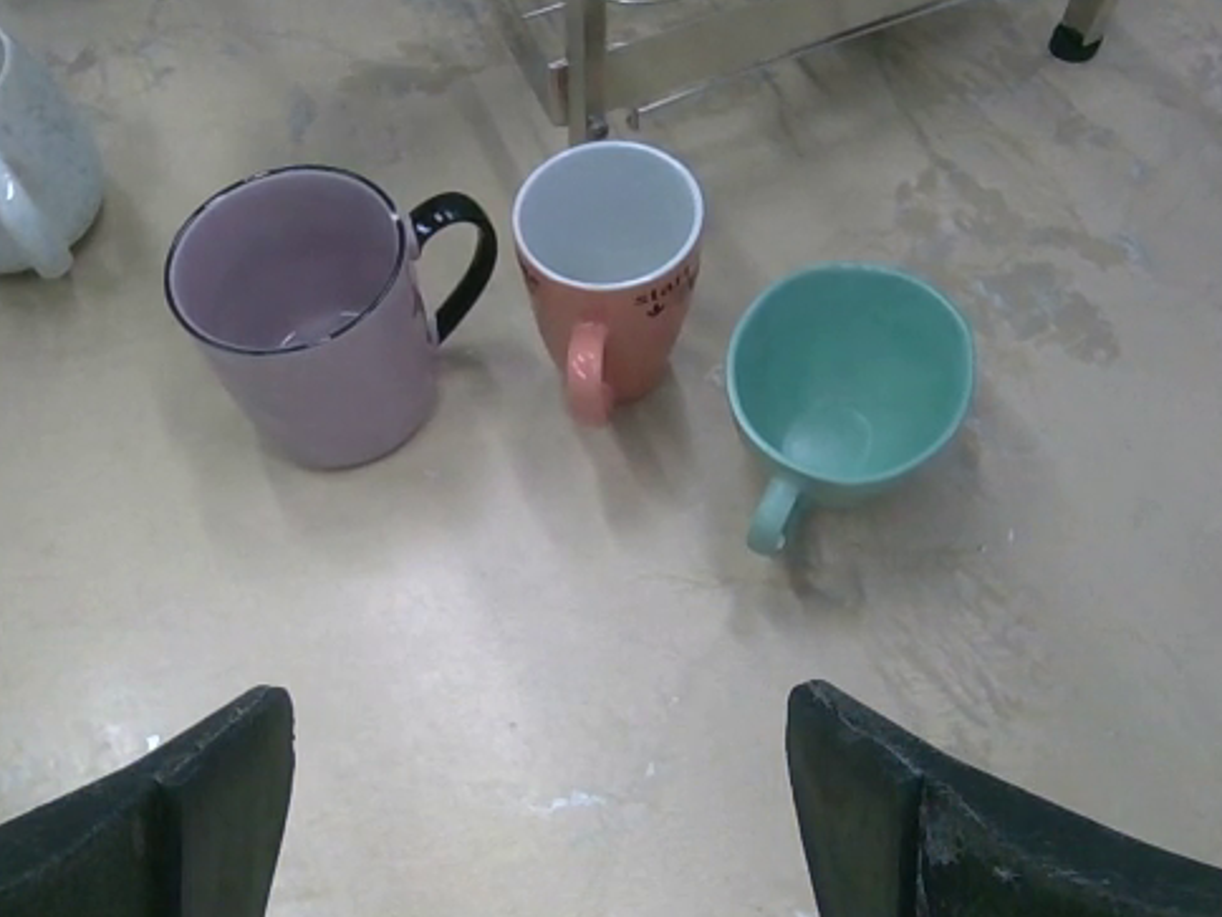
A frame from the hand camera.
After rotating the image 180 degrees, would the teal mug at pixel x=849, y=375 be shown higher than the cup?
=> yes
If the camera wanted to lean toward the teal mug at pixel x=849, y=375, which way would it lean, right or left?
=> right
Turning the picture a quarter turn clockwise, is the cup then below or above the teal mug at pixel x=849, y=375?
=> above
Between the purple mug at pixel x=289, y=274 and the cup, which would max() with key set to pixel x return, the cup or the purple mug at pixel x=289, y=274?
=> the cup
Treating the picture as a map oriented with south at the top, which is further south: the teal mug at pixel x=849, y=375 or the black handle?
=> the black handle
